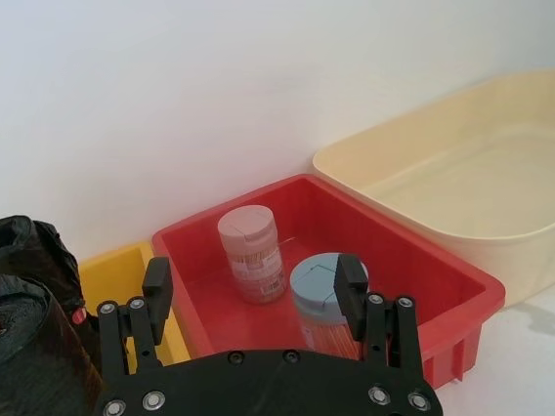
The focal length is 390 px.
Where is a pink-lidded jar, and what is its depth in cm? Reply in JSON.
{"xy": [251, 253], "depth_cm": 33.5}
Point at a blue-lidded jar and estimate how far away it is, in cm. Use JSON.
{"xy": [322, 293], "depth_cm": 24.1}
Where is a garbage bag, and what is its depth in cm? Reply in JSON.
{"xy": [5, 386], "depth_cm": 13.4}
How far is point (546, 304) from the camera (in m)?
0.302
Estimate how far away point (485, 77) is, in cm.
52.3
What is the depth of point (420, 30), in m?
0.448
